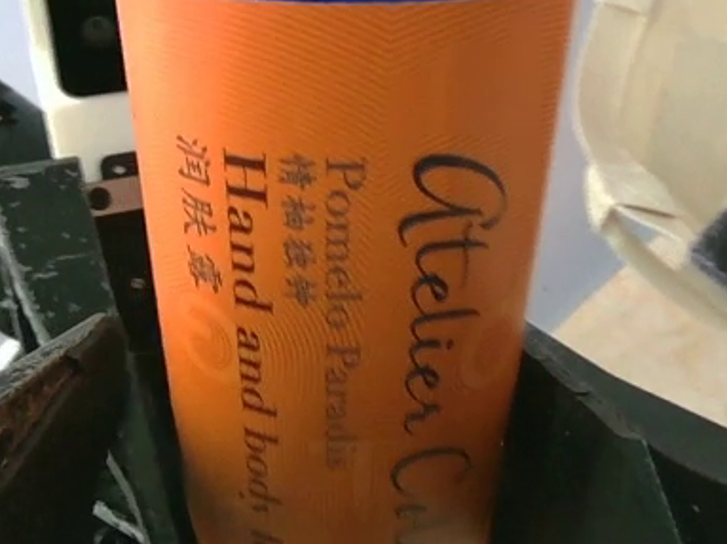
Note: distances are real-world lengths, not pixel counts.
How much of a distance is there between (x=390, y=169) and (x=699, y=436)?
0.05 m

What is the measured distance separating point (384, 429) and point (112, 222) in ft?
0.38

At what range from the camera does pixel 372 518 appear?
4.23 inches

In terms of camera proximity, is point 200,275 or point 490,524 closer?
point 200,275

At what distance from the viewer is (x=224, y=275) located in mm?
90

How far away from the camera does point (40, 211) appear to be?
15.9cm

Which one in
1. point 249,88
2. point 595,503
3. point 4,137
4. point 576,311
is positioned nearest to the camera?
point 249,88

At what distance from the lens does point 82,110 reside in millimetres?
183

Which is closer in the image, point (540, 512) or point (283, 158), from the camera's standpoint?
point (283, 158)

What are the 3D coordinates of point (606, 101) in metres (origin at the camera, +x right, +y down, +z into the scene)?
(0.133, -0.094, 0.409)

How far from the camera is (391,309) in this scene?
0.09 metres

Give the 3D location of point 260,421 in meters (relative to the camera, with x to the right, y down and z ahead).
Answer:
(-0.014, 0.020, 0.099)

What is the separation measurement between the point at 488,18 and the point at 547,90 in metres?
0.01

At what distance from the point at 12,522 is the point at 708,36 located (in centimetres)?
45.7

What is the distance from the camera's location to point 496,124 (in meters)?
0.08

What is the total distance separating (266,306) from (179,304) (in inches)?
0.58

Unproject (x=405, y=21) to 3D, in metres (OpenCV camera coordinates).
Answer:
(0.005, -0.028, 0.081)

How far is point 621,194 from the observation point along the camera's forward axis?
0.33m

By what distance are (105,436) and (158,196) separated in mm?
64

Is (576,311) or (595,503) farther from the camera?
(576,311)

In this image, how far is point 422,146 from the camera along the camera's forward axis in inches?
3.17

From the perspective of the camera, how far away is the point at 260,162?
82mm

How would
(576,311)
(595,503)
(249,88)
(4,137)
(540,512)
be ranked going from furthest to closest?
(576,311)
(4,137)
(540,512)
(595,503)
(249,88)
